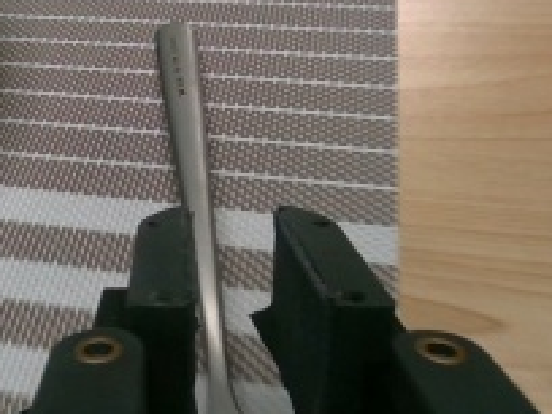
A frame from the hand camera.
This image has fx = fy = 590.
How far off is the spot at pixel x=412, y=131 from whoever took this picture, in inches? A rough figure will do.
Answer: Maybe 7 in.
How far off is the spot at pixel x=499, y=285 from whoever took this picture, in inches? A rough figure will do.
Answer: Maybe 6 in.
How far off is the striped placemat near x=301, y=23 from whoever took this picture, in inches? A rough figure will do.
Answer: Maybe 8 in.
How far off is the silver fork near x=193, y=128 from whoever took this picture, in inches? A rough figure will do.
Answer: Maybe 6 in.
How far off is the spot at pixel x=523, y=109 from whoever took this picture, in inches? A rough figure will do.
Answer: Maybe 7 in.
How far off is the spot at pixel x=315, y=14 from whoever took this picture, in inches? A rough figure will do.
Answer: Maybe 8 in.
